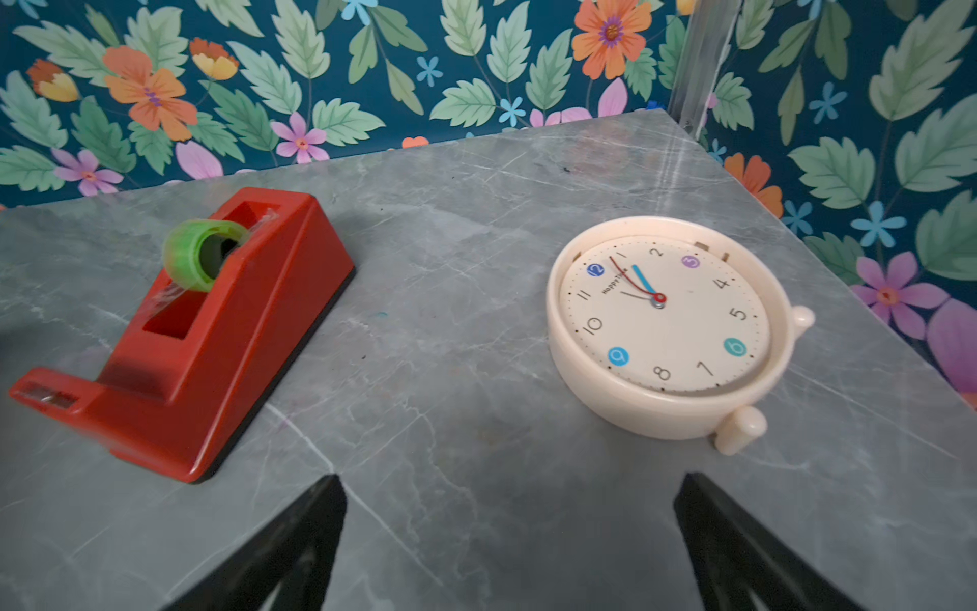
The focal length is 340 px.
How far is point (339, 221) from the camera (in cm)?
31.2
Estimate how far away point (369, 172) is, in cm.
36.5
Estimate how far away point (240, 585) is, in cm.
6.1
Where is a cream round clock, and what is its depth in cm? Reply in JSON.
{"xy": [677, 327], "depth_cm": 17.9}
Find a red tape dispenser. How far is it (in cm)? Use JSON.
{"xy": [211, 342], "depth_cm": 16.9}
